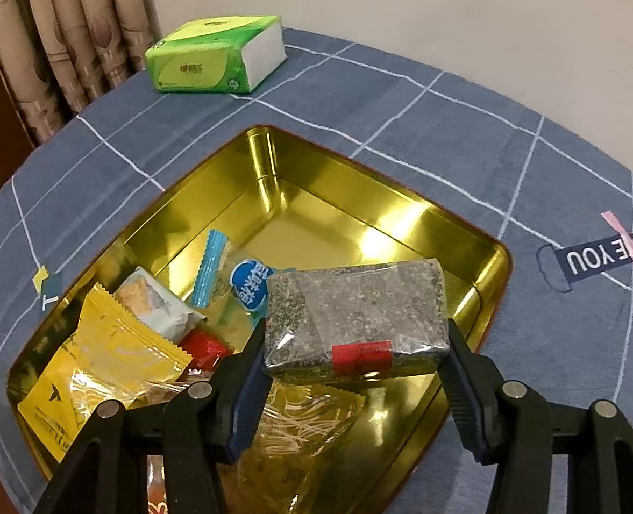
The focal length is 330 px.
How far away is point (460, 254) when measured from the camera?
168mm

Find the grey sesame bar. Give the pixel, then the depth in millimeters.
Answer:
[358, 314], 101 millimeters

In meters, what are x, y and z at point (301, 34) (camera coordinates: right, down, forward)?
(-0.030, -0.310, 0.388)

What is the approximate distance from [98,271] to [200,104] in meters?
0.222

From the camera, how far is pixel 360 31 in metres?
0.350

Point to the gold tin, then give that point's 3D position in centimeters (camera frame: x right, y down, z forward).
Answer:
(304, 193), at (-0.8, -4.4, 22.5)

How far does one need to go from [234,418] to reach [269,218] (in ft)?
0.521

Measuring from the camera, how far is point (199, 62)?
0.279 m

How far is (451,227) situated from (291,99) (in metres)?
0.214

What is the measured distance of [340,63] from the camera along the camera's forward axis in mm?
330

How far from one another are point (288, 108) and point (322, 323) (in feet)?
0.797

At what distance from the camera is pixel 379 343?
0.094 metres

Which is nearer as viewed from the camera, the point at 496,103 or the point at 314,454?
the point at 314,454

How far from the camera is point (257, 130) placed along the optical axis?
198 millimetres

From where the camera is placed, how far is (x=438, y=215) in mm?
159

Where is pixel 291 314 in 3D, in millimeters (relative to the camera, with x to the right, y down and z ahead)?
(-8, 18, 104)

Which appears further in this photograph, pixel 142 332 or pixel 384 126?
pixel 384 126

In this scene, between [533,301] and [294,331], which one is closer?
[294,331]

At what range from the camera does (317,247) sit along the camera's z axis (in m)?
0.203
